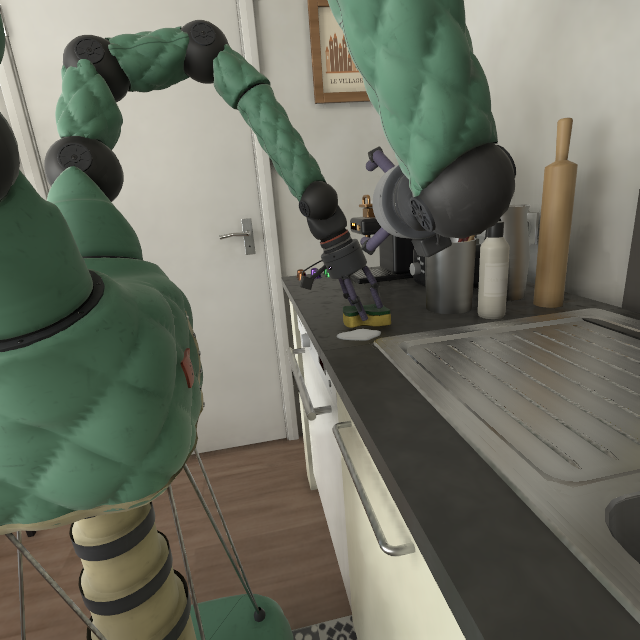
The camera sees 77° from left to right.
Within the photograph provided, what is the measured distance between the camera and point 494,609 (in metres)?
0.275

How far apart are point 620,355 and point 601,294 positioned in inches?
12.89

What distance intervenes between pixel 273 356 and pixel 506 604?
163.5cm

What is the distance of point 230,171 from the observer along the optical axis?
1.621 metres

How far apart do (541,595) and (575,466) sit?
0.560 feet

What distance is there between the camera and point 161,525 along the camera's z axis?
1528 mm

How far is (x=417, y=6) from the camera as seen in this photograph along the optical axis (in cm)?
22.8

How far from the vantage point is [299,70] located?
1.571 m

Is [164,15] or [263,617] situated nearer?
[263,617]

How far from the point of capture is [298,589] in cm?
123.6

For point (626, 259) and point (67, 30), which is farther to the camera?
point (67, 30)

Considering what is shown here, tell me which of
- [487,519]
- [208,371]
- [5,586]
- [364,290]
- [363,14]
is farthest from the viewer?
[208,371]

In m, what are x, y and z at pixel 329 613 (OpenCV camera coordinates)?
(0.027, 0.845, 1.158)

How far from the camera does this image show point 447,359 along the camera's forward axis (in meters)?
0.686

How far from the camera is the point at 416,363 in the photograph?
2.180ft

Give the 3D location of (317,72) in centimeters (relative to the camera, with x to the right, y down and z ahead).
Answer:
(-1.0, -96.3, 156.5)

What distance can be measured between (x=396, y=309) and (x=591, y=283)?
45.1 centimetres

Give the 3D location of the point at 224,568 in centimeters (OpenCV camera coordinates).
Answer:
(-31.5, 82.0, 132.7)

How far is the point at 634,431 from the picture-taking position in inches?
18.01

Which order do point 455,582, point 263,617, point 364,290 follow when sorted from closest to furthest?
point 455,582 → point 263,617 → point 364,290

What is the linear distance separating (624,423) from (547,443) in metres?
0.111

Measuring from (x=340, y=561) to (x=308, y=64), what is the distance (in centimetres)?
173.9

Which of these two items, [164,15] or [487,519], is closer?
[487,519]
